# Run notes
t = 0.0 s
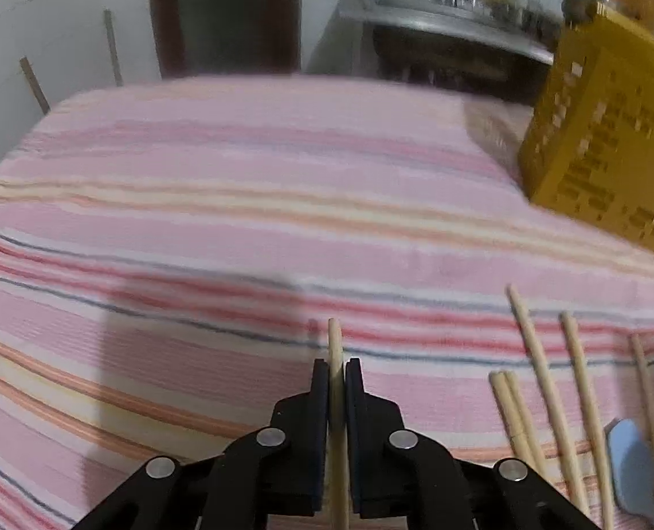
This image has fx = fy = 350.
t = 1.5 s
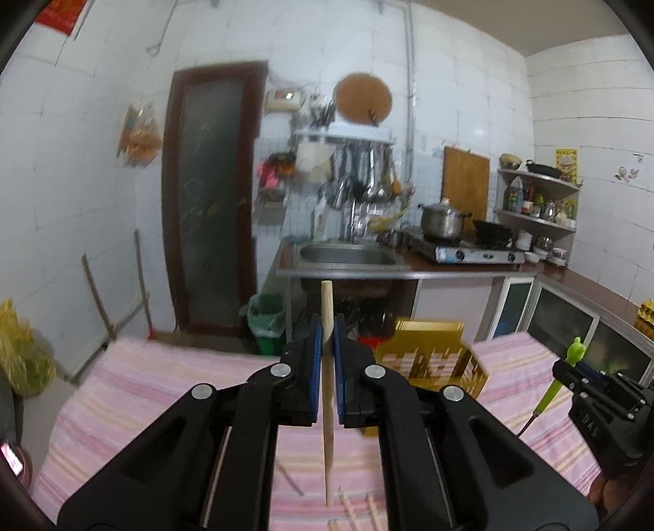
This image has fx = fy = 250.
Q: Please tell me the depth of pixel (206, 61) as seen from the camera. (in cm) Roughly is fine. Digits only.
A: 112
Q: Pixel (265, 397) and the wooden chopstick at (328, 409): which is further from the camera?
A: wooden chopstick at (328, 409)
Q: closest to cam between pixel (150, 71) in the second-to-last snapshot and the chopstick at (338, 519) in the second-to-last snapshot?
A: chopstick at (338, 519) in the second-to-last snapshot
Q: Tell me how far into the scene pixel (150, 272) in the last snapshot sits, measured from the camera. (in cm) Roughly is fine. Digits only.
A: 149
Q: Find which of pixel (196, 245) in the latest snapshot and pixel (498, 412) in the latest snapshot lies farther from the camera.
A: pixel (196, 245) in the latest snapshot
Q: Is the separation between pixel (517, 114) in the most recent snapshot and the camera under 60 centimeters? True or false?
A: False.
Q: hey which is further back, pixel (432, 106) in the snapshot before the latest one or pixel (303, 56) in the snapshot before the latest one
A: pixel (303, 56) in the snapshot before the latest one
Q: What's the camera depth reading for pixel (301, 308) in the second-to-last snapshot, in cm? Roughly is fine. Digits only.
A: 16
